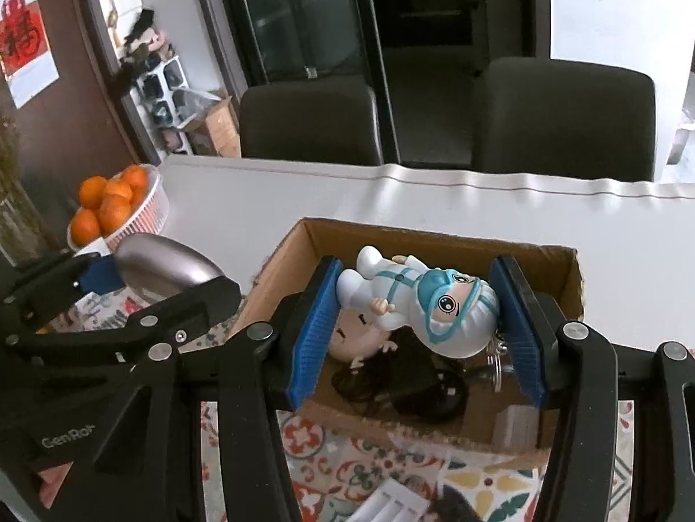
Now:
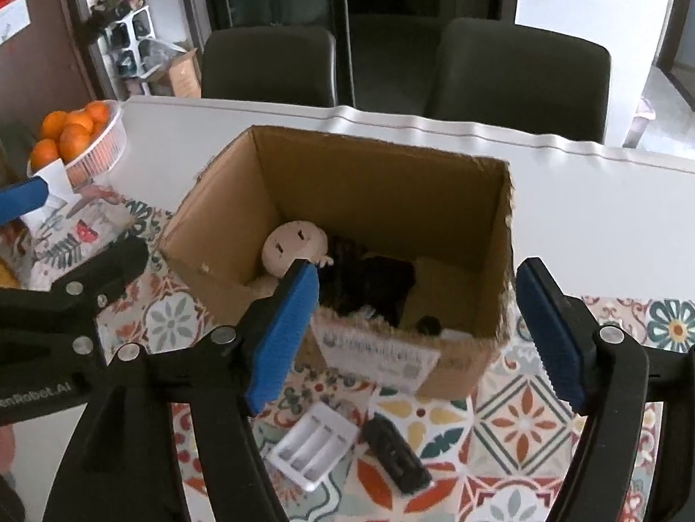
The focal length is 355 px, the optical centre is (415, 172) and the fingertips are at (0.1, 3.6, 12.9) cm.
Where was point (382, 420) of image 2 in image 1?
[452, 493]
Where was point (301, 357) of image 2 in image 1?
[369, 438]
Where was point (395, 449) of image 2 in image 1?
[465, 520]
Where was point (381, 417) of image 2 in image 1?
[450, 489]
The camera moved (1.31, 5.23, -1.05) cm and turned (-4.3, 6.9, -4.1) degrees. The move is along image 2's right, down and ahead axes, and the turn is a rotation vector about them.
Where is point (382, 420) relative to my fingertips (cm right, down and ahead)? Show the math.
Match in image 1: (452, 493)
Lens distortion: too large to triangulate
Depth by eye ≈ 23.4 cm
Right of the camera ≈ -2.7 cm
Down from the camera ≈ 20.0 cm
Offset = (right, down, depth) - fingertips = (-2.7, 20.0, 23.4) - (0.1, 3.6, 12.9) = (-2.8, 16.4, 10.5) cm
Between the fingers? no
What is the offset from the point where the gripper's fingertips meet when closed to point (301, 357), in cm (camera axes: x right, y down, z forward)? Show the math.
Match in image 1: (369, 438)
Lens distortion: too large to triangulate
Depth by eye ≈ 26.0 cm
Right of the camera ≈ -9.7 cm
Down from the camera ≈ 15.7 cm
Offset = (right, down, depth) - fingertips = (-9.7, 15.7, 26.0) - (0.1, 3.6, 12.9) = (-9.8, 12.1, 13.1) cm
Between the fingers? no
